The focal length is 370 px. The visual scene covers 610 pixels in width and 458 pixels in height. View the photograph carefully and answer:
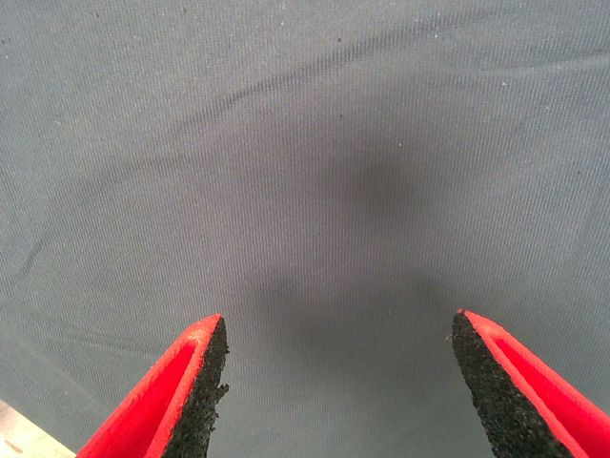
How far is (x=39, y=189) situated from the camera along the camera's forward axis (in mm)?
145

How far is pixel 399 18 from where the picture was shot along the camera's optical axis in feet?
0.369

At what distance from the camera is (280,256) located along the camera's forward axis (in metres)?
0.150

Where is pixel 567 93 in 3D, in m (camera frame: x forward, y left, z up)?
(0.118, -0.085, 0.046)

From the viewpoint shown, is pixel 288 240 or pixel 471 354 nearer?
pixel 471 354

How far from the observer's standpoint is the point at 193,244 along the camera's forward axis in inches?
5.93

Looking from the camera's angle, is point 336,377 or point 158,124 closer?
point 158,124

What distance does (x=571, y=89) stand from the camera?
0.118m

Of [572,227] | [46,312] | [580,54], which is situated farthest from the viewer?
[46,312]

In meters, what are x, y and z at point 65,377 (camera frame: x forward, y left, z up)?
(0.188, 0.125, -0.073)

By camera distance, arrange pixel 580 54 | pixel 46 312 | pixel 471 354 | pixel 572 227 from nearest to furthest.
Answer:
pixel 471 354 → pixel 580 54 → pixel 572 227 → pixel 46 312

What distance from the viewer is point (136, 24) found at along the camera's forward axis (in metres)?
0.118

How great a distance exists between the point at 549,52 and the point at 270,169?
0.098m

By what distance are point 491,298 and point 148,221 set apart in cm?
14.4

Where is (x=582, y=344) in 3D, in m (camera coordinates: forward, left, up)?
(0.158, -0.120, -0.047)

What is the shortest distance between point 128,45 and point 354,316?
132 millimetres

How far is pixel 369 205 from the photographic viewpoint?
0.138m

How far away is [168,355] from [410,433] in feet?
0.508

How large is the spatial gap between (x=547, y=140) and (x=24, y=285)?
222mm

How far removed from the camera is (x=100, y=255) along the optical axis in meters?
0.156

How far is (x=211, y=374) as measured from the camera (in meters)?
0.083

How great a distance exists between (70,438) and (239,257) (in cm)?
16.2

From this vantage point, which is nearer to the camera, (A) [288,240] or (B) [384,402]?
(A) [288,240]
